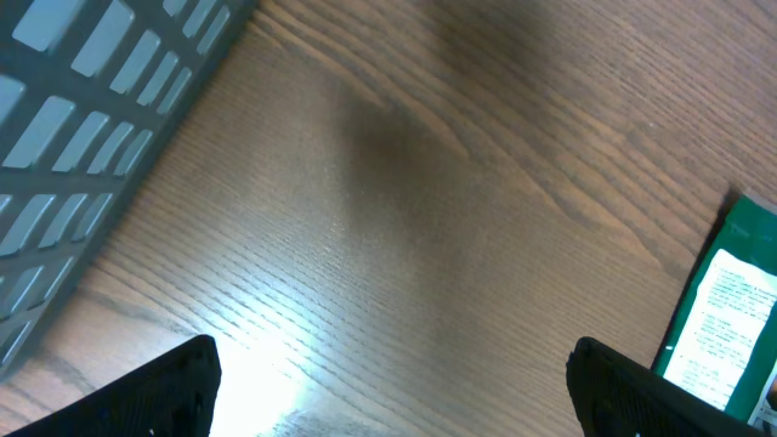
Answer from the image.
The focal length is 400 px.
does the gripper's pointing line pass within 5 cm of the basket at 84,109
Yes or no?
no
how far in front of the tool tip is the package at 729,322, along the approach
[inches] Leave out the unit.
5.5
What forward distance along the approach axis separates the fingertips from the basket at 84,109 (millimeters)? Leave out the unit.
70
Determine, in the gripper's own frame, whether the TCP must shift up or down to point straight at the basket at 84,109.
up
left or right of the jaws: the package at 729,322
right
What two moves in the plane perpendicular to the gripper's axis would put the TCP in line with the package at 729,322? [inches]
right by 9.2, down by 4.4
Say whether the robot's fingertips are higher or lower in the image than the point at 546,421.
higher
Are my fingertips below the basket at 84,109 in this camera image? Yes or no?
yes
